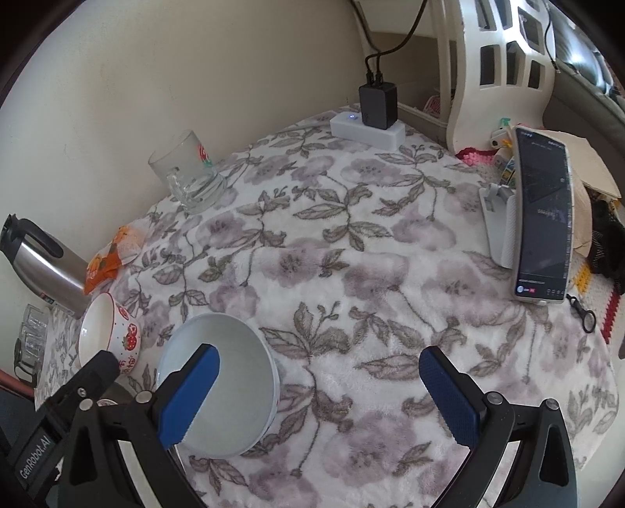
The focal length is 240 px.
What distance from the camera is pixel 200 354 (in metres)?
0.10

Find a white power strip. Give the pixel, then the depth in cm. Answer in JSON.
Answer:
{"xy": [367, 131], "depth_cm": 30.2}

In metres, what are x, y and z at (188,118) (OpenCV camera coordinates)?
(-0.248, -0.303, 0.340)

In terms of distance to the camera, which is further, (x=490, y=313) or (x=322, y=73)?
(x=322, y=73)

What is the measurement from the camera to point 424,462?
13.3cm

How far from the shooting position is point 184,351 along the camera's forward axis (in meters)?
0.18

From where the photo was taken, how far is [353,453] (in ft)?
0.50

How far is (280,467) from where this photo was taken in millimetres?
156

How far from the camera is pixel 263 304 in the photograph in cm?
23.2

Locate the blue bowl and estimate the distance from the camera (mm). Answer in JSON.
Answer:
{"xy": [234, 387], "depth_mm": 179}

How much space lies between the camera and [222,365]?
0.617 ft

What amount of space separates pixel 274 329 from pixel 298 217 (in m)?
0.13

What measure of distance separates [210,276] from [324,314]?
5.62 inches

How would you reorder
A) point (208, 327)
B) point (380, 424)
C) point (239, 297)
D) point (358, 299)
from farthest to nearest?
1. point (239, 297)
2. point (358, 299)
3. point (208, 327)
4. point (380, 424)

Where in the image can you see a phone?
(543, 219)

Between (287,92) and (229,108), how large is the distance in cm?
12.0

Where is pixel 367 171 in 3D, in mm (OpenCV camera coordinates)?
(67, -138, 292)

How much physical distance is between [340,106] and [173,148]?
37.5cm

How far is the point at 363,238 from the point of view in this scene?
0.24 metres

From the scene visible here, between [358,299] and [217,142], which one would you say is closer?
[358,299]
